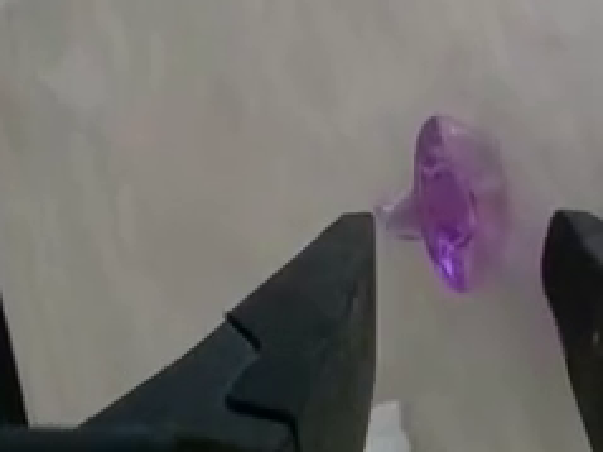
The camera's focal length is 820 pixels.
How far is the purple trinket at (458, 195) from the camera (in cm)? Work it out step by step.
Real size ≈ 1.9 cm
Opposite edges: (429, 261), (486, 135)
Apparent size = √((486 − 429)² + (261 − 135)²) = 138 px
Distance = focal length × real size / apparent size = 820 × 1.9 / 138 = 11.3 cm
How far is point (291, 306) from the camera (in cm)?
7.8
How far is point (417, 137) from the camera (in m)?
0.112
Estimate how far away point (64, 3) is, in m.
0.170
